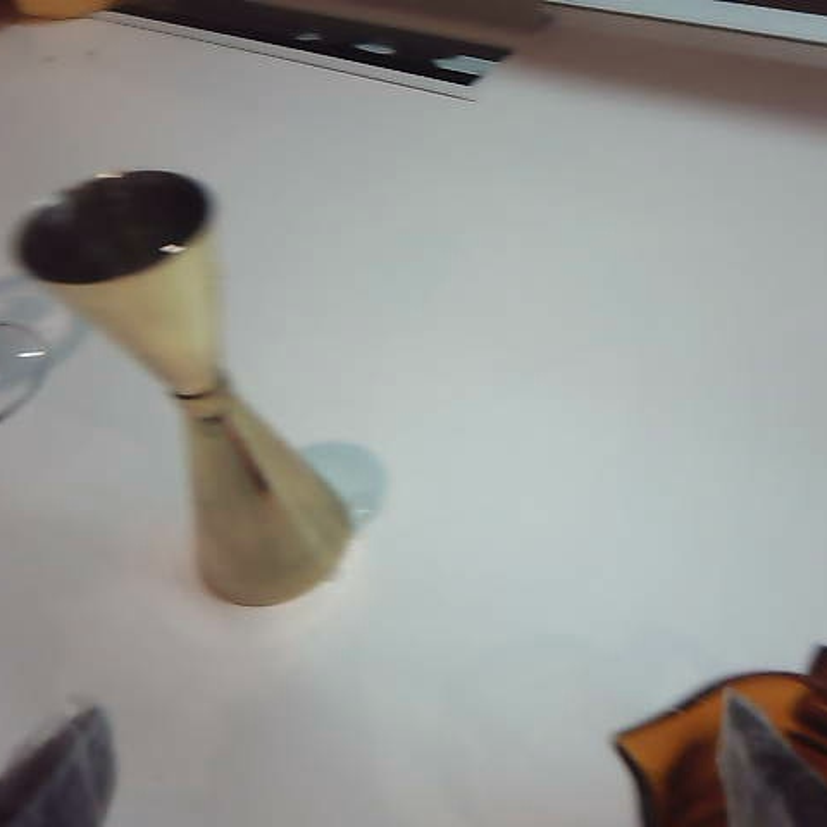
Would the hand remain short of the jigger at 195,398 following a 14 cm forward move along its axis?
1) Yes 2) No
2
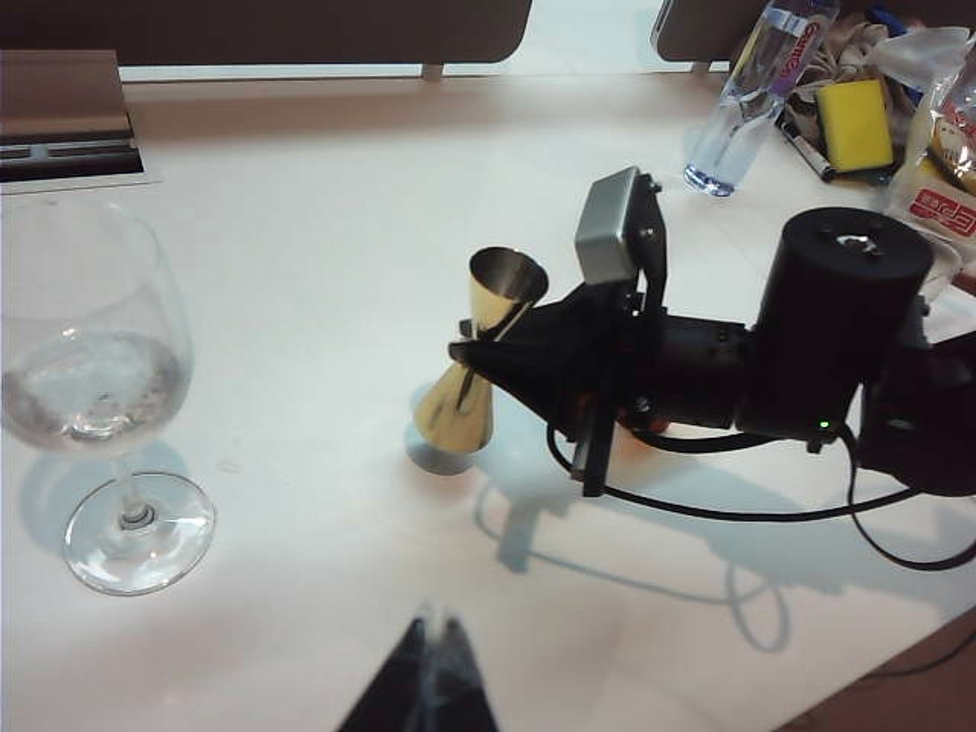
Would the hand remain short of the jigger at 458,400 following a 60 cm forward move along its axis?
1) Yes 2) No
2
